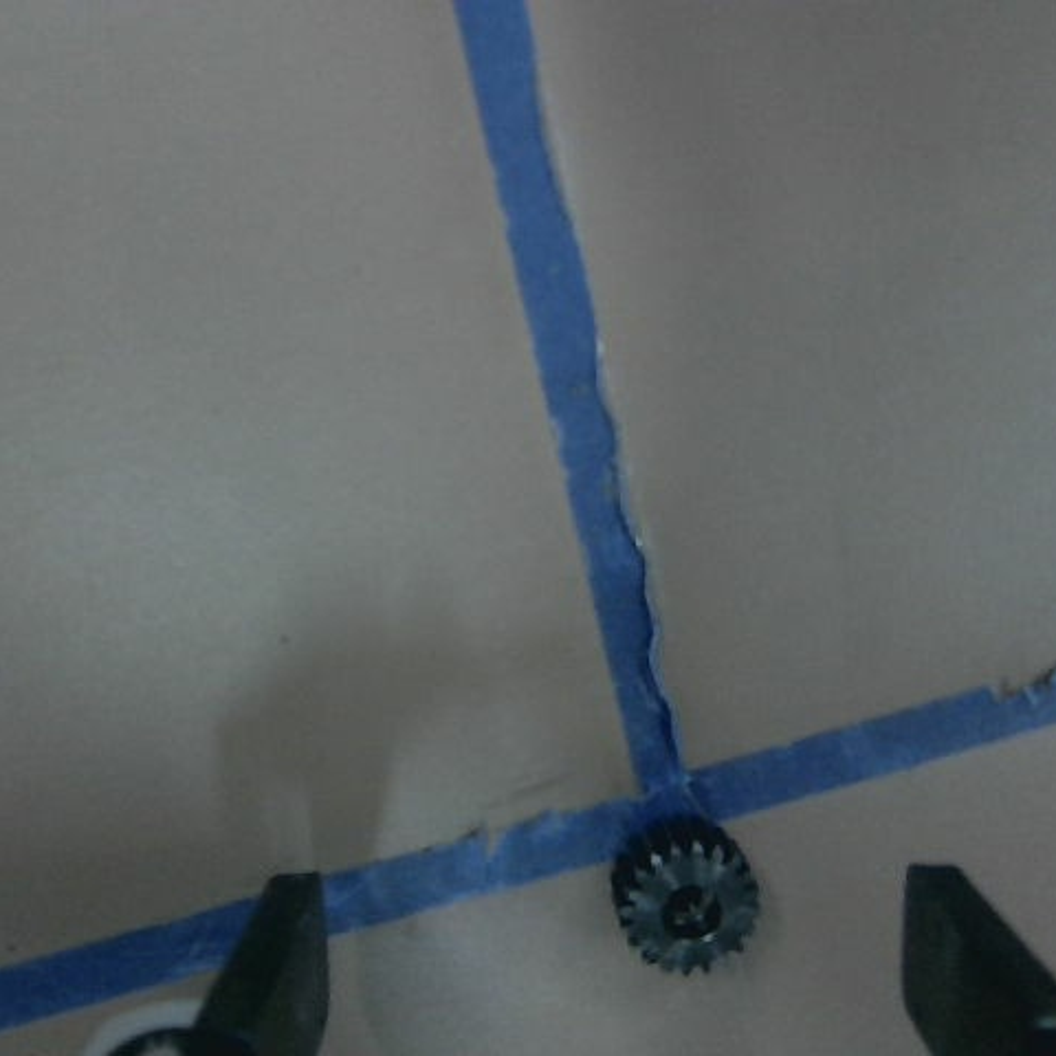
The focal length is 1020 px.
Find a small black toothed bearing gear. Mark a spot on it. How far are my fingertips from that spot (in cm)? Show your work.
Where the fingertips would meet: at (608, 897), depth ≈ 16.0 cm
Small black toothed bearing gear: at (683, 878), depth ≈ 15.9 cm
Forward = object depth - fingertip depth = 15.9 - 16.0 = -0.1 cm
Right of the fingertips ≈ 1.2 cm
Down from the fingertips ≈ -0.3 cm
Total distance = √(forward² + right² + down²) = √((-0.1)² + 1.2² + (-0.3)²) = 1.2 cm
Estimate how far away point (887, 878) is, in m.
0.17
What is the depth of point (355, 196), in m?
0.14
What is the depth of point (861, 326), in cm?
15.5
